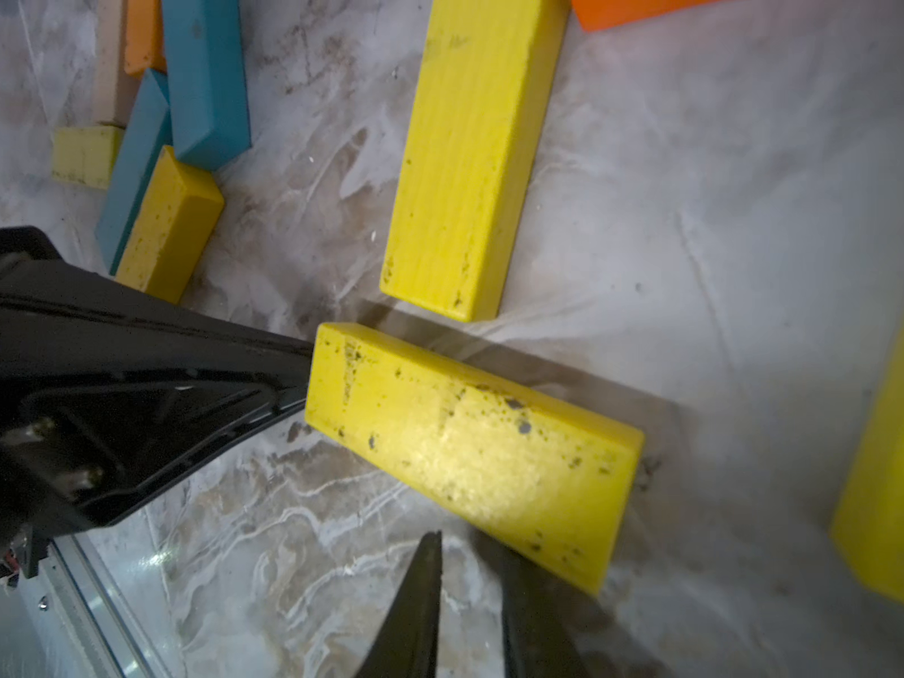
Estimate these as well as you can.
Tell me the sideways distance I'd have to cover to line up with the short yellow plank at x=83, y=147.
Left: 20.9 centimeters.
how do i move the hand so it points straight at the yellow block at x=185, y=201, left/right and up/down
Left: 11.5 centimeters / up: 6.5 centimeters.
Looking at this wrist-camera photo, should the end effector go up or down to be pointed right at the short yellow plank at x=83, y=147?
Up.
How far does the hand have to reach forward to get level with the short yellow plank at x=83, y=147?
Approximately 15.8 centimeters.
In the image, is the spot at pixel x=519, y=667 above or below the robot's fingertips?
Below.
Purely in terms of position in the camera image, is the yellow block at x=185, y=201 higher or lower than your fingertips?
Higher.
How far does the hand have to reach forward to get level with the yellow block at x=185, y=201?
Approximately 9.2 centimeters.
